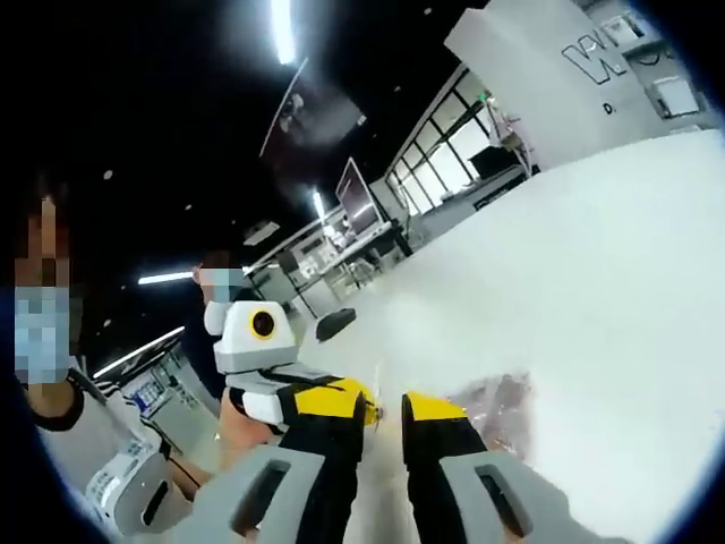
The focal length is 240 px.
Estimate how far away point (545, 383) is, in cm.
11.0
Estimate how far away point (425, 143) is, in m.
4.46
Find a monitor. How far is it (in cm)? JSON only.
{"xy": [354, 193], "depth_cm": 80.9}
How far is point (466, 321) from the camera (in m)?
0.24
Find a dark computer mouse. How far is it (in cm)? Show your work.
Location: (338, 320)
Edge pixels: (316, 335), (354, 310)
Apparent span = √((354 - 316)² + (335 - 310)²) = 45 px
True span ≈ 9.7 cm
Distance from the camera = focal length × true span / apparent span = 240 × 9.7 / 45 = 51.7 cm
